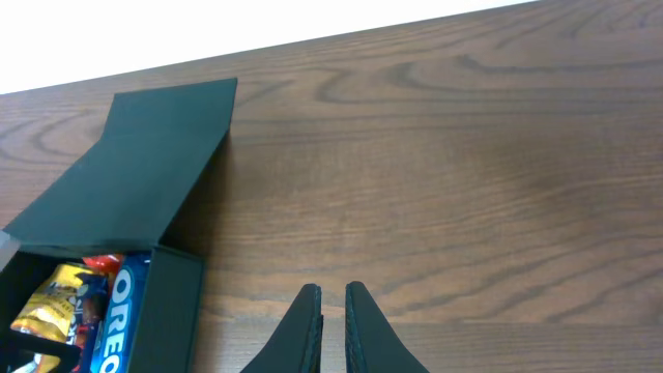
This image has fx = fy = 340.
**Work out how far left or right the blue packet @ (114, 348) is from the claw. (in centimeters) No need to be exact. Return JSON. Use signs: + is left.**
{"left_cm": 18}

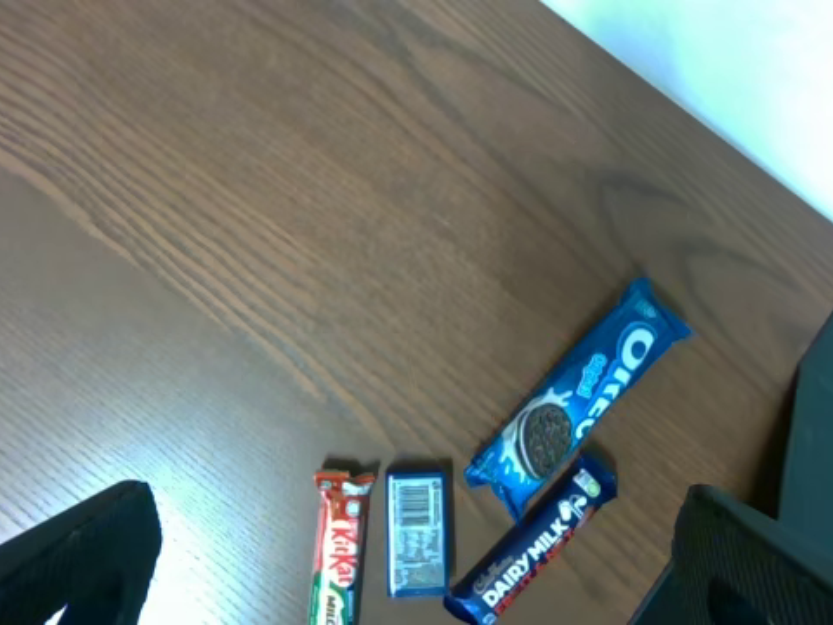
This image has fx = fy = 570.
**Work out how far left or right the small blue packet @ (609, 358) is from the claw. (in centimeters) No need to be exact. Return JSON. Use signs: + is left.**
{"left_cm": -13}

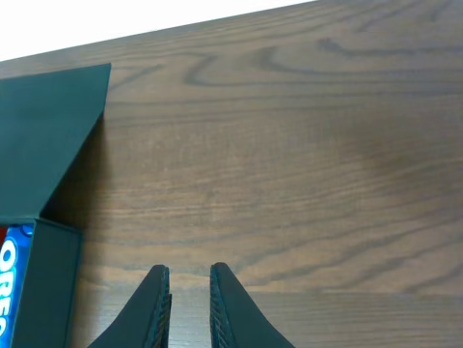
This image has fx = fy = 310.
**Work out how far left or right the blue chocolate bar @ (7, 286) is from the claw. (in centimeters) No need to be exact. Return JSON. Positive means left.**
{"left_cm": 17}

